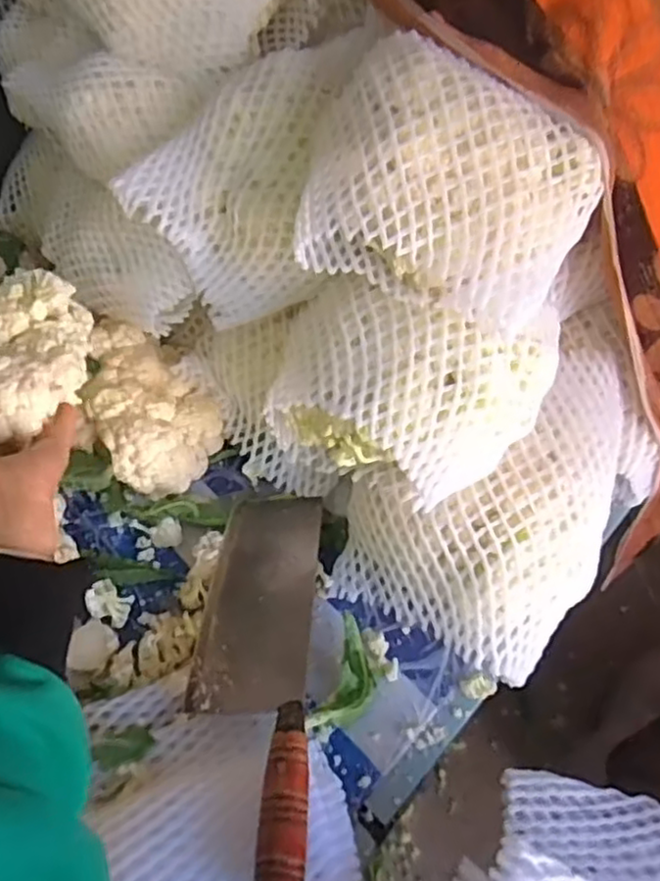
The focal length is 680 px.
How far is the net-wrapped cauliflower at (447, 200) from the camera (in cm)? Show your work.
Edges: (319, 122), (563, 262)
Real span ≈ 19.3 cm
Span in the image = √((563 - 319)² + (262 - 122)²) = 281 px
Depth = focal length × real span / span in the image = 680 × 19.3 / 281 = 46.7 cm
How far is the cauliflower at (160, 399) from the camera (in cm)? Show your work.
Edges: (153, 338), (153, 497)
Real span ≈ 14.2 cm
Span in the image = 497 - 338 = 159 px
Depth = focal length × real span / span in the image = 680 × 14.2 / 159 = 60.7 cm
